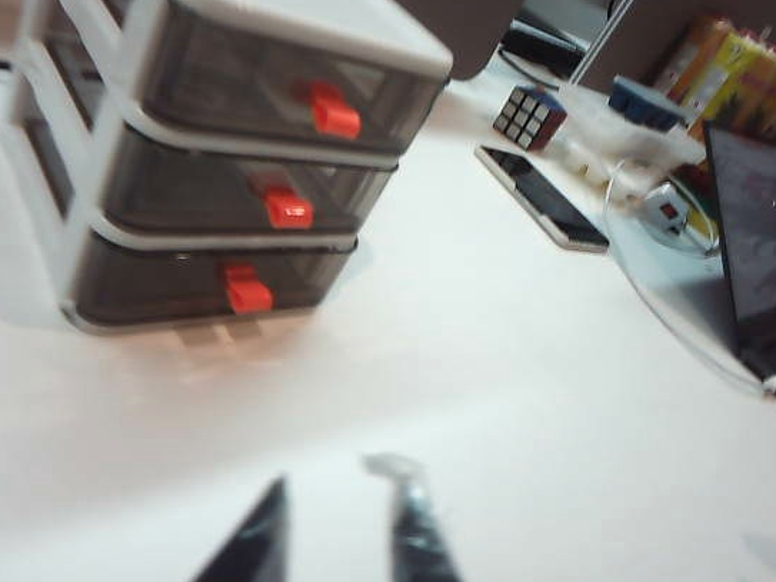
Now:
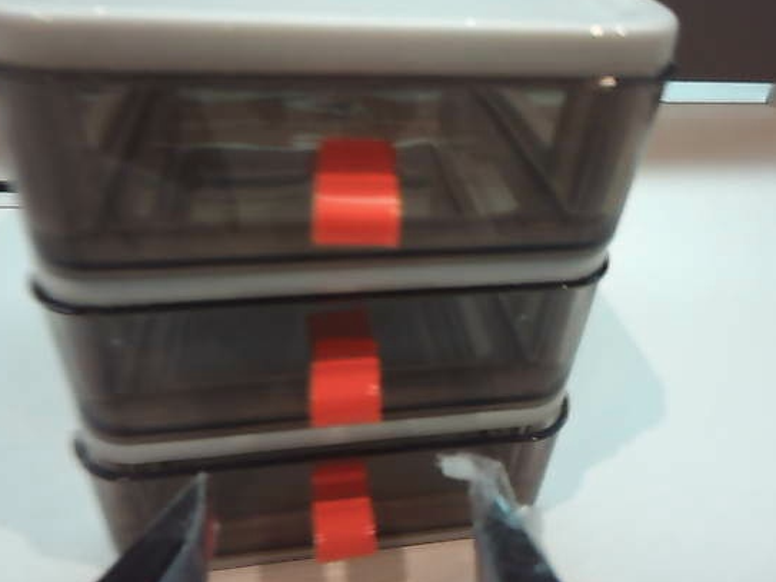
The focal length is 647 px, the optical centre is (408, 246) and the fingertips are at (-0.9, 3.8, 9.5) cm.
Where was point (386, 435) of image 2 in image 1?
[280, 244]
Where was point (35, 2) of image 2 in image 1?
out of view
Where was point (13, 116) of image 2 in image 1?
[159, 31]
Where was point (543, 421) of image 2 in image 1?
[349, 245]
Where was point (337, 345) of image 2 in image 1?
[276, 189]
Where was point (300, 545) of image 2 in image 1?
[201, 315]
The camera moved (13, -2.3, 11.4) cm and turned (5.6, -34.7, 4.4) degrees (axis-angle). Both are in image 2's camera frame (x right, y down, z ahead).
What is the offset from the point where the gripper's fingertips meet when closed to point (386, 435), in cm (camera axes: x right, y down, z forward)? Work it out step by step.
Same point in image 1: (280, 244)
Lens distortion: small
With the camera's turn undone = (280, 244) rotated by (-5.6, 34.7, -4.4) degrees = (693, 306)
Parallax in x = 693 − 386 = 307 px
Pixels from centre = 693 − 408 = 285 px
Depth = (focal length × move right − pixels from centre × move ahead) ÷ parallax = (647 × 13 − 285 × 11.4) ÷ 307 = (8411 − 3249) ÷ 307 = 5162 ÷ 307 = 16.8 cm
Right of the camera = (x − centre x) × depth ÷ focal length = (386 − 408) × 16.8 ÷ 647 = -0.6 cm
Down from the camera = (y − centre y) × depth ÷ focal length = (435 − 246) × 16.8 ÷ 647 = 4.9 cm
From the fingertips = (right, down, depth) − fingertips = (-0.6, 4.9, 16.8) − (-0.9, 3.8, 9.5) = (0.3, 1.1, 7.3) cm
Between the fingers? no
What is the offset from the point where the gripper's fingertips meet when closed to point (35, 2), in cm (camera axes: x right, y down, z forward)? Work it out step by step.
Same point in image 1: out of view, so can't triangulate
Depth ≈ 11.1 cm
Right of the camera = (x − centre x) × depth ÷ focal length = (35 − 408) × 11.1 ÷ 647 = -6.4 cm
Down from the camera = (y − centre y) × depth ÷ focal length = (2 − 246) × 11.1 ÷ 647 = -4.2 cm
From the fingertips = (right, down, depth) − fingertips = (-6.4, -4.2, 11.1) − (-0.9, 3.8, 9.5) = (-5.5, -8.0, 1.6) cm
Between the fingers? no
